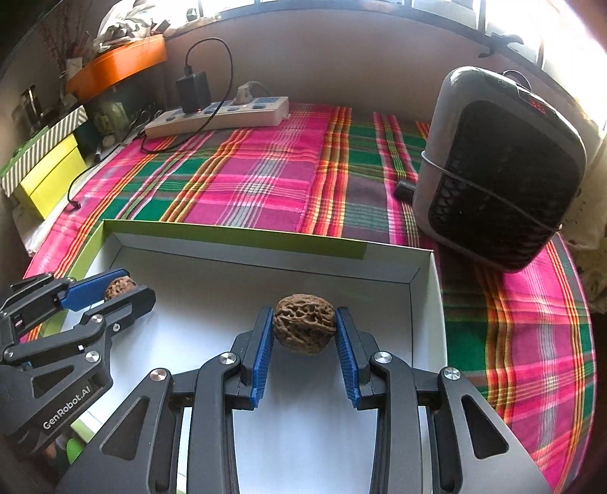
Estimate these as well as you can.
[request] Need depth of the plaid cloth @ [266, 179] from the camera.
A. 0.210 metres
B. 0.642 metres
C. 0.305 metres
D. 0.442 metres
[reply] A
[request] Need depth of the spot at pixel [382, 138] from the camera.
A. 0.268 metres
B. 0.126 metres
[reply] A
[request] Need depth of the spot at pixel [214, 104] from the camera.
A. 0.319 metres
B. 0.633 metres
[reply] A
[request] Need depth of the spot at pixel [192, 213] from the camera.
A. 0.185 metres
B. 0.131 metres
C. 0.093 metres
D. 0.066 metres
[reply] A
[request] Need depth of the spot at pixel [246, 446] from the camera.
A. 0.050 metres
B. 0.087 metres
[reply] B
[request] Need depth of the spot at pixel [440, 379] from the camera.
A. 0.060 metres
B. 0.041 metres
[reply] A
